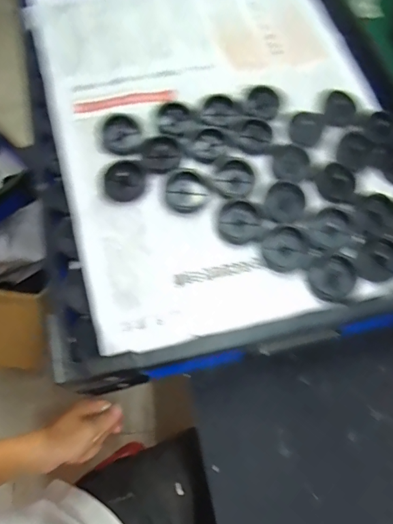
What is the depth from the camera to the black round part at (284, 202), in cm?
41.9
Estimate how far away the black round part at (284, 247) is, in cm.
39.6
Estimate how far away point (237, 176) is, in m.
0.424
